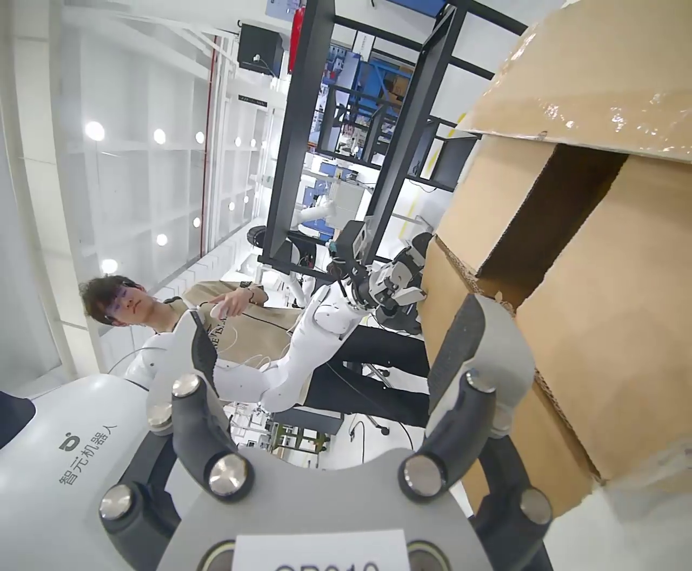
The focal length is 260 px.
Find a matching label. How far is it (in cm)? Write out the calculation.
Pixel: (321, 552)
Edges: (234, 549), (406, 549)
Span in the image = 406 - 234 = 172 px
Real span ≈ 3.1 cm
Distance from the camera = focal length × real span / span in the image = 260 × 3.1 / 172 = 4.7 cm
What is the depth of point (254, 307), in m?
0.97
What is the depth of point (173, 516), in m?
0.07
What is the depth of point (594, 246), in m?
0.14
